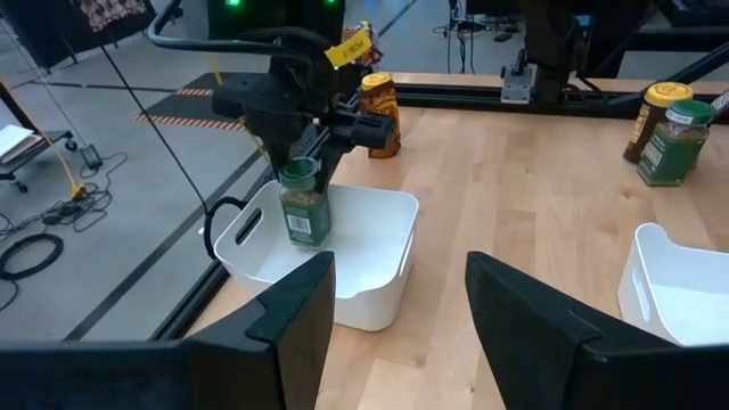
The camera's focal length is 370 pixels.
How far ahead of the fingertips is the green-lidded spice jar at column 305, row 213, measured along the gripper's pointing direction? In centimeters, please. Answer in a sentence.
The remaining forward travel before the fingers are even with the green-lidded spice jar at column 305, row 213 is 29.9 cm.

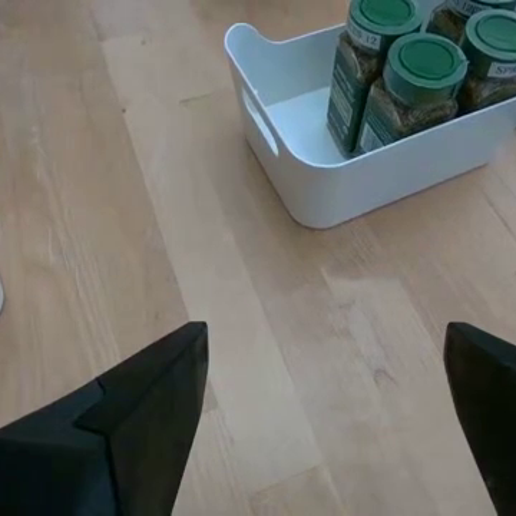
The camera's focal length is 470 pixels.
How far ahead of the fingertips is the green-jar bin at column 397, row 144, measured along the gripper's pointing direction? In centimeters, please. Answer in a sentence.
The remaining forward travel before the fingers are even with the green-jar bin at column 397, row 144 is 17.8 cm.

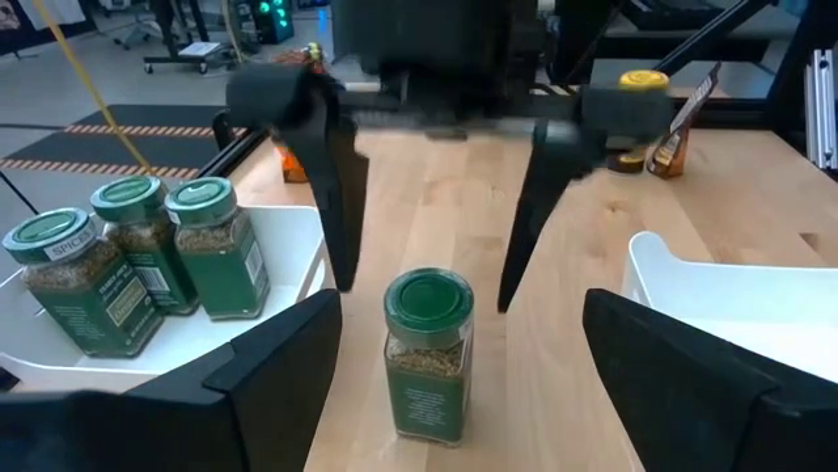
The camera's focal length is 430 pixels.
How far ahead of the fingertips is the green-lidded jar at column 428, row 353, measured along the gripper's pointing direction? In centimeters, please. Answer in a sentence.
The remaining forward travel before the fingers are even with the green-lidded jar at column 428, row 353 is 7.9 cm.

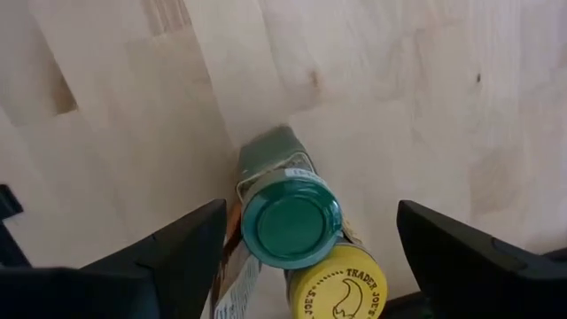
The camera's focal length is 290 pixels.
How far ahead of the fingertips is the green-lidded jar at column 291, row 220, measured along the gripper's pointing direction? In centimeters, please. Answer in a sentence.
The remaining forward travel before the fingers are even with the green-lidded jar at column 291, row 220 is 0.9 cm.

